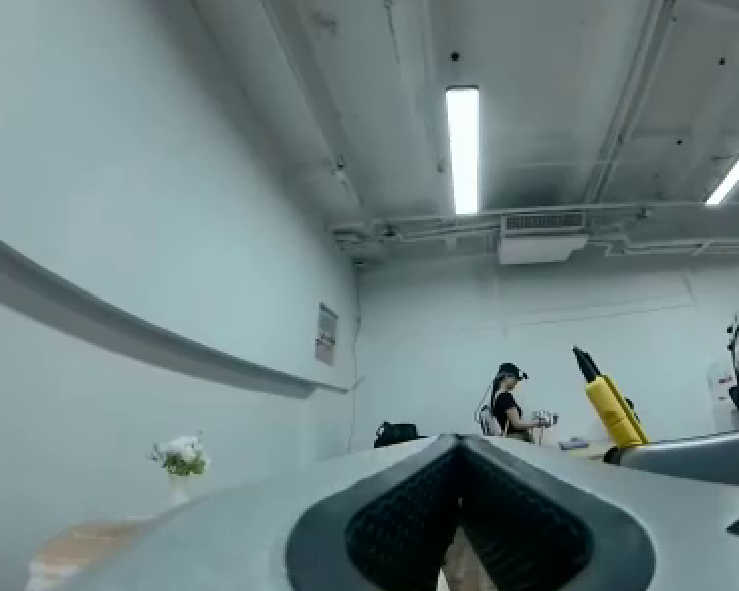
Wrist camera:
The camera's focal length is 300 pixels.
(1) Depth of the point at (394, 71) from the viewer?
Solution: Its depth is about 1.79 metres.
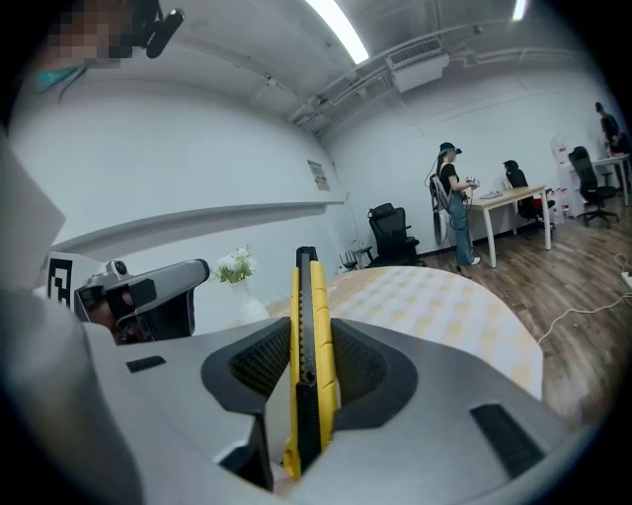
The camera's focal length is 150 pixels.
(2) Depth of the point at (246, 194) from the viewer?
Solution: Its depth is about 1.22 metres.
